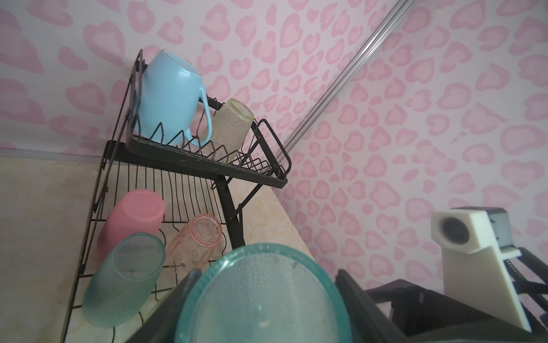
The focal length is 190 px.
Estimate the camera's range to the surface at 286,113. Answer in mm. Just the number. 710
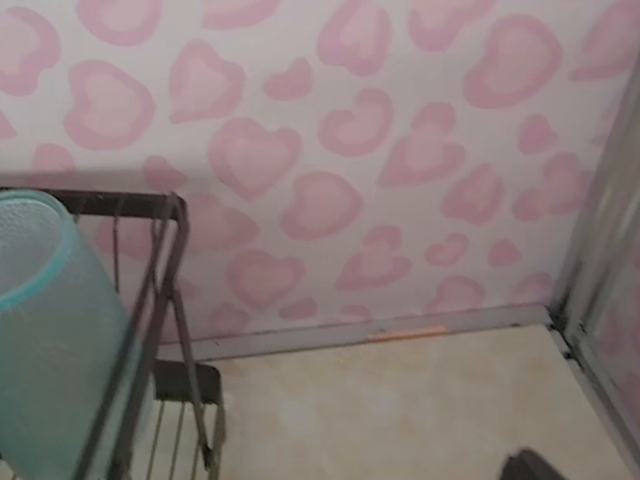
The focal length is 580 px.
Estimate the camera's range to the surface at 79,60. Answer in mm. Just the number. 373
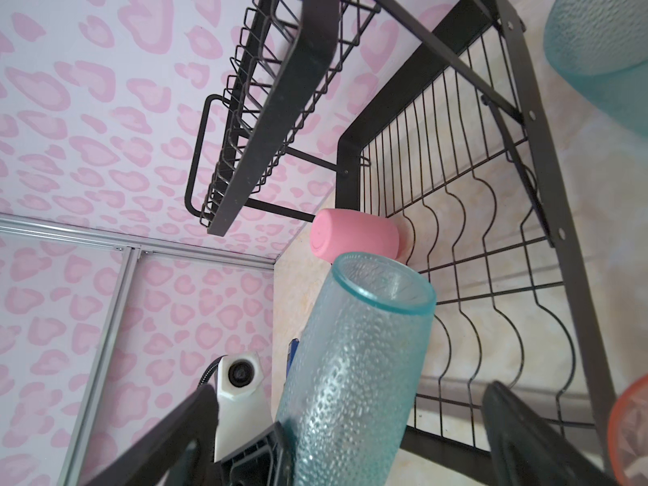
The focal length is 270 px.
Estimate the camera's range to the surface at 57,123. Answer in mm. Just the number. 526
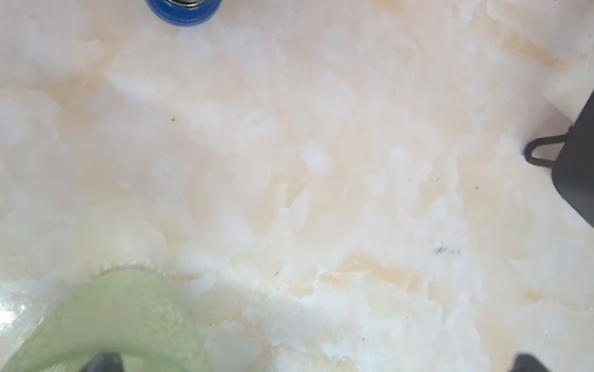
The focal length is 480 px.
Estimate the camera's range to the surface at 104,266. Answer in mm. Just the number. 225
